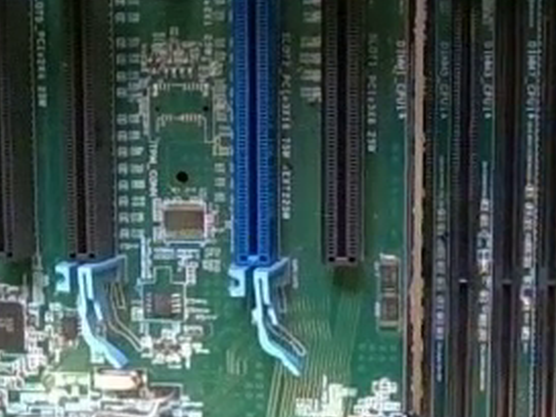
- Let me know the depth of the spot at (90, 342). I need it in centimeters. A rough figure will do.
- It's 19 centimeters away.
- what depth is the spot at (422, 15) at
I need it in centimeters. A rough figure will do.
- Estimated at 18 centimeters.
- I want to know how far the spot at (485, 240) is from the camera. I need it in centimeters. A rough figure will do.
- Approximately 19 centimeters.
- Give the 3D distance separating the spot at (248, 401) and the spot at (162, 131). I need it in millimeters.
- I get 69 millimeters.
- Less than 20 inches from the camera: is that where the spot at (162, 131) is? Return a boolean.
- true
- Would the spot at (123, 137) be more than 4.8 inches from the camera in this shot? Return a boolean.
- true
